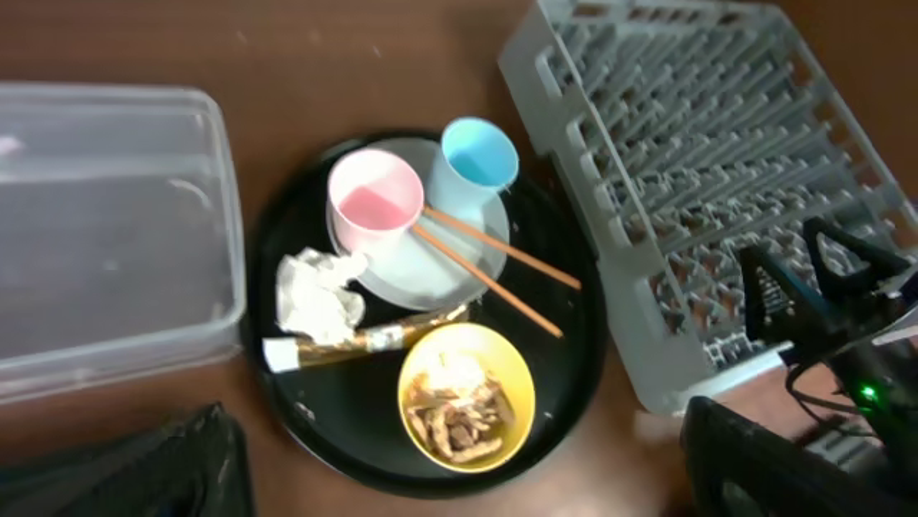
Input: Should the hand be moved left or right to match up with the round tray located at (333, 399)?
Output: Confirmed: left.
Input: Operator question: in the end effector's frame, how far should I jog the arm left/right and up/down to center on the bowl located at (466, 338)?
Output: You'd move 6 millimeters right and 176 millimeters down.
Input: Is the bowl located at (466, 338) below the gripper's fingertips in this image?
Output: No.
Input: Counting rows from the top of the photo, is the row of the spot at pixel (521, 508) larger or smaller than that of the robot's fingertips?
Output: The row number is larger for the spot at pixel (521, 508).
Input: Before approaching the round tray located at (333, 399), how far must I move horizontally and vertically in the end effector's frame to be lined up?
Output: Shift 107 millimeters left and 207 millimeters down.
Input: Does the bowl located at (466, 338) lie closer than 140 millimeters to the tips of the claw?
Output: no
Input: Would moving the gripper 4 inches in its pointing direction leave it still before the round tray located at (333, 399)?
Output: yes
